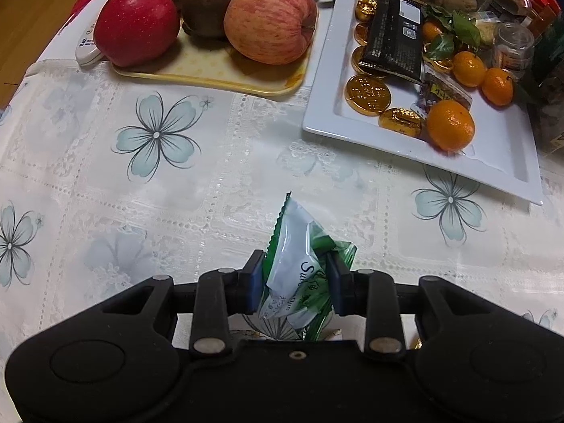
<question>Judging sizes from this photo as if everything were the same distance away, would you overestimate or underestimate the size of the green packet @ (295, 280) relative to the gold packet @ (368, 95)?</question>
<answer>overestimate</answer>
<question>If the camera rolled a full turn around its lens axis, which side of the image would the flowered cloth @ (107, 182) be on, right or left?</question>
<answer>left</answer>
